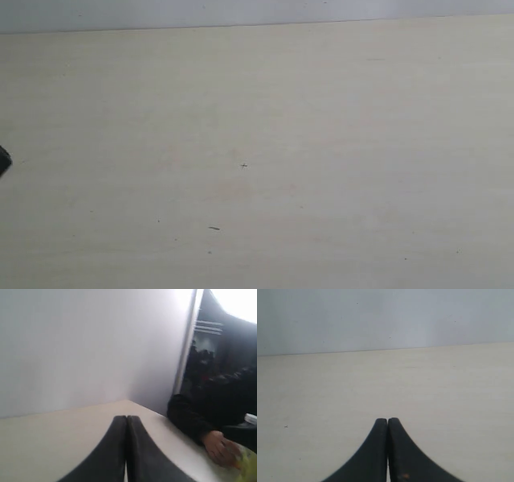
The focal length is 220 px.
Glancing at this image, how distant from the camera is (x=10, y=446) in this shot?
1.838ft

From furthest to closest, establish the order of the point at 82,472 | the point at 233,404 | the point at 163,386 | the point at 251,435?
the point at 163,386
the point at 233,404
the point at 251,435
the point at 82,472

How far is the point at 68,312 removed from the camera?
741 millimetres

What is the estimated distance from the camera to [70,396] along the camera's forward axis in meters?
0.87

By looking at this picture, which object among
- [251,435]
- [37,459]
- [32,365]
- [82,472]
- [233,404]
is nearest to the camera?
[82,472]

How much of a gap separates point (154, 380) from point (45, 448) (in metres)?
0.81

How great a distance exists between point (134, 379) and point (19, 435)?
64.1cm

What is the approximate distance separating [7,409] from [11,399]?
0.03 meters

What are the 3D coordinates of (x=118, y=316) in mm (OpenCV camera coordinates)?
(-41, -292, 912)

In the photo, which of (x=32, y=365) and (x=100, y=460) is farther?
(x=32, y=365)

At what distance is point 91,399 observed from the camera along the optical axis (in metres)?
0.96

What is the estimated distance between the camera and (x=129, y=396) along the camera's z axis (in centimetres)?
115.3

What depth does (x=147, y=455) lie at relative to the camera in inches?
3.12

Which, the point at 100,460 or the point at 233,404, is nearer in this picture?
the point at 100,460

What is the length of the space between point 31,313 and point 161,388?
0.90 metres

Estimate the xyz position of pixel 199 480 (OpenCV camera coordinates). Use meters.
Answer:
(0.190, 0.250, 0.603)

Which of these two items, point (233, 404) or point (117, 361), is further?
point (117, 361)

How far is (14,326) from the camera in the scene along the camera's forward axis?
63.1 cm

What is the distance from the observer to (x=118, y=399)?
3.596 ft

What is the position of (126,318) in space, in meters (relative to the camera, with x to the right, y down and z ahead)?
(-0.010, -0.296, 0.947)

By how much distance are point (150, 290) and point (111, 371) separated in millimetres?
417

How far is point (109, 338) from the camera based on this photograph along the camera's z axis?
91.4 cm

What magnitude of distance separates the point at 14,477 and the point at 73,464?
131mm
